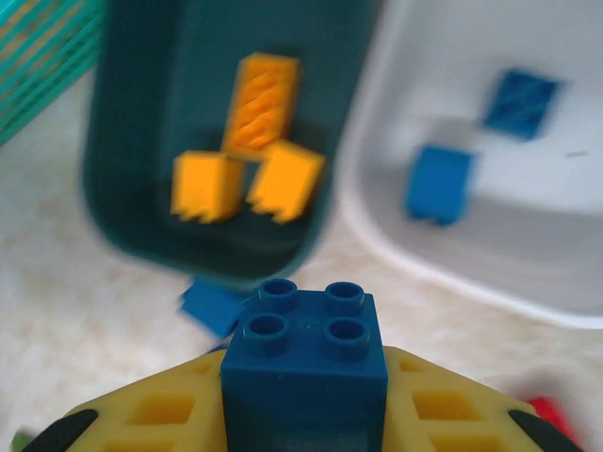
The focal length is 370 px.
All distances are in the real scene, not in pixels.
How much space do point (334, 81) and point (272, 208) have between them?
0.319ft

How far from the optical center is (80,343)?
322 millimetres

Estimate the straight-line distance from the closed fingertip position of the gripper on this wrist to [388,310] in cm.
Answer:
16.7

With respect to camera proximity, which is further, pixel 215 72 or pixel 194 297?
pixel 215 72

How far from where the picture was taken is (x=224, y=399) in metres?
0.069

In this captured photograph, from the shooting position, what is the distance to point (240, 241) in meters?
0.272

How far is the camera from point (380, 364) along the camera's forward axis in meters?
0.069

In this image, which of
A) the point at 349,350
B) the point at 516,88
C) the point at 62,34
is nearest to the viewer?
the point at 349,350

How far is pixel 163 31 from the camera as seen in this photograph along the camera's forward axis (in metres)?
0.266

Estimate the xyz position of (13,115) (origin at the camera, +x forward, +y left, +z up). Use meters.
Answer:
(0.304, 0.239, 0.095)

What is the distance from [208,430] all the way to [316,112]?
22.8cm

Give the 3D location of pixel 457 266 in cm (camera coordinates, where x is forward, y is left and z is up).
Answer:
(23.6, -10.0, -2.3)

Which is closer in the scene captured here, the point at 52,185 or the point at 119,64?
the point at 119,64

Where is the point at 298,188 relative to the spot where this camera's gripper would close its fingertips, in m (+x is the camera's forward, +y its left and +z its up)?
(0.134, 0.003, 0.061)

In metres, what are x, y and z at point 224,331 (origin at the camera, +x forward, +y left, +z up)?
(0.248, 0.051, -0.068)

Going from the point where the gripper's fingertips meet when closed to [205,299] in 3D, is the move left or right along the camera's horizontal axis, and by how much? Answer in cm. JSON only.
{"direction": "left", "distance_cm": 6.6}

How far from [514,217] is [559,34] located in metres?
0.109

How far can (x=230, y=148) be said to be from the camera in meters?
0.247

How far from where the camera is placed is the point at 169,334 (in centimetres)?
29.7

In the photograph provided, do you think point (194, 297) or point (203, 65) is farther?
point (203, 65)

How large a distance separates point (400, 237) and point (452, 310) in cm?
5.7

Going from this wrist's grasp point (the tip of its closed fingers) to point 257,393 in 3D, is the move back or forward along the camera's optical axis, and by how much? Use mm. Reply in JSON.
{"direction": "back", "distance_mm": 23}

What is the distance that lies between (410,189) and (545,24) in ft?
0.421

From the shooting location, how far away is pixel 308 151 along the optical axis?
256 millimetres

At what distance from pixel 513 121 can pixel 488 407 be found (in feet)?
0.621

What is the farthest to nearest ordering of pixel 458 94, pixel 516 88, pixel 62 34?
pixel 62 34 → pixel 458 94 → pixel 516 88

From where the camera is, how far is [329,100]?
251mm
